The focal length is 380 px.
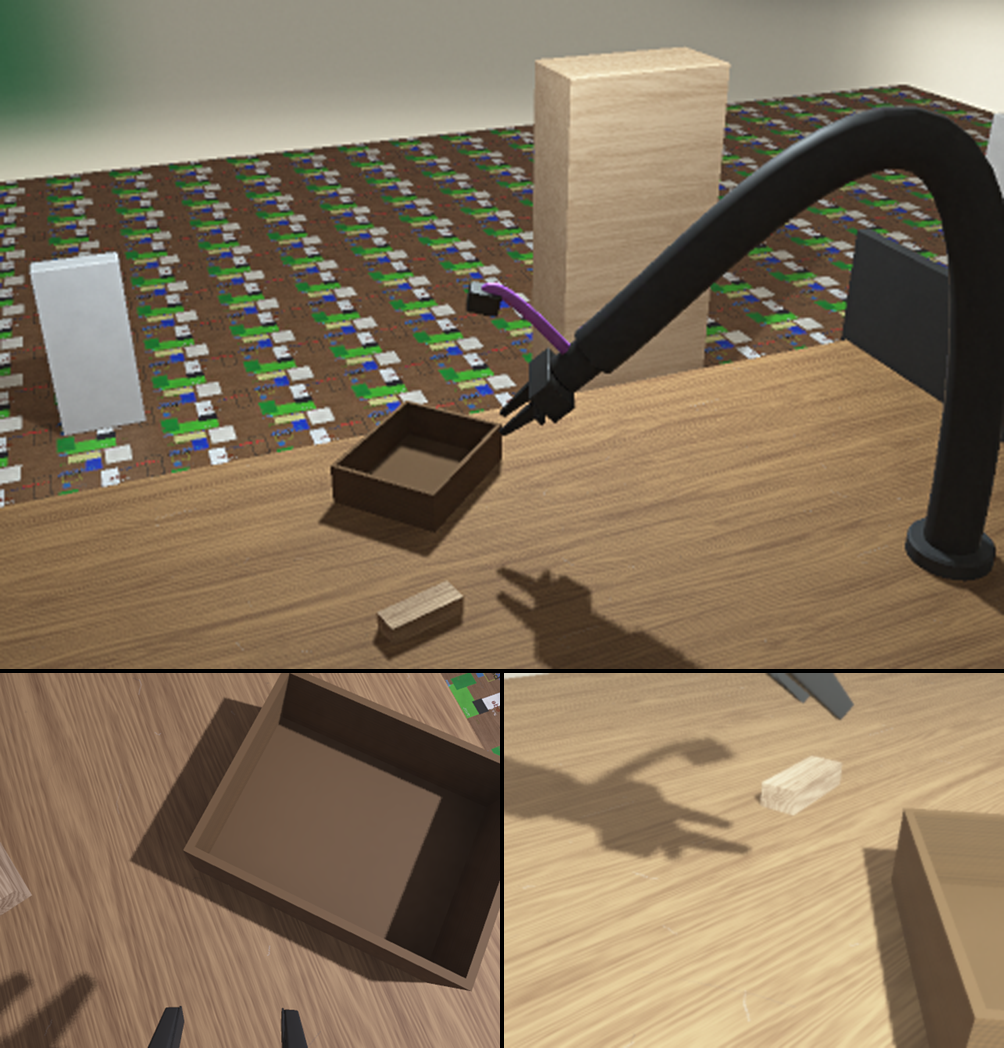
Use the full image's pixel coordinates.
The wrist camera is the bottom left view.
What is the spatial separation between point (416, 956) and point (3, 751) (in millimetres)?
309

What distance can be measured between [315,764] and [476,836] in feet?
0.403

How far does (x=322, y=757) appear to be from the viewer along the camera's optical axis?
0.279 meters

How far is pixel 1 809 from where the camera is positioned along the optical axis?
0.269 metres

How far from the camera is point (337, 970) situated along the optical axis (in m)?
0.248

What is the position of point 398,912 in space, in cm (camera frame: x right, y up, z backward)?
(9.9, -3.5, -25.4)

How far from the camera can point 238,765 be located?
22.5cm

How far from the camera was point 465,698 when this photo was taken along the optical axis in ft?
4.095

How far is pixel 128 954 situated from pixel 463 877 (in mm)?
228

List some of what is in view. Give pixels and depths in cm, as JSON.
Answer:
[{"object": "bin", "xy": [362, 828], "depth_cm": 26.7}]

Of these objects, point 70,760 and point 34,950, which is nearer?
point 34,950

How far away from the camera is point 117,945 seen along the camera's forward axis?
0.249 m

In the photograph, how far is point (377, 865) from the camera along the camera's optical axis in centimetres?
26.1

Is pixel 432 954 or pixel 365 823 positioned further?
pixel 365 823

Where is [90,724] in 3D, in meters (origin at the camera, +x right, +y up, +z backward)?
(-0.120, 0.102, -0.285)

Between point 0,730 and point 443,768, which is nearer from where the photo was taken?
point 443,768

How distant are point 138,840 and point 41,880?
2.74 inches

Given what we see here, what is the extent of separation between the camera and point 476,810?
271 mm
